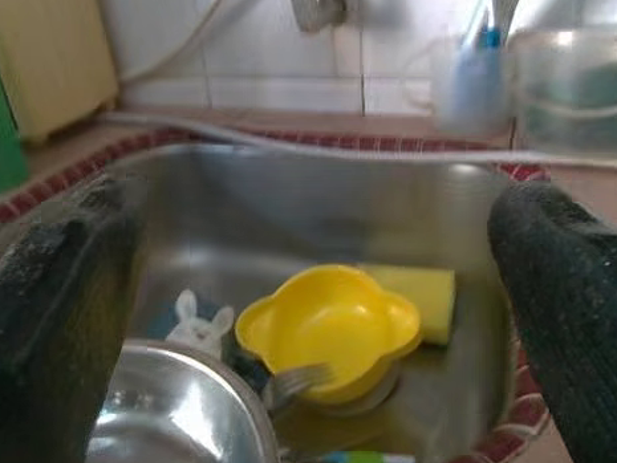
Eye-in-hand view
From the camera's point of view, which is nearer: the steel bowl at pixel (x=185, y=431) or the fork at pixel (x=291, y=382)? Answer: the steel bowl
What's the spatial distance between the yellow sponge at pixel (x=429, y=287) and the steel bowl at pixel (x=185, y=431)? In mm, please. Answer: approximately 337mm
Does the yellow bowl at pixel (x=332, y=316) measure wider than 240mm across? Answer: nope
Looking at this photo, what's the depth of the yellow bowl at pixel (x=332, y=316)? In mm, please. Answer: approximately 447mm
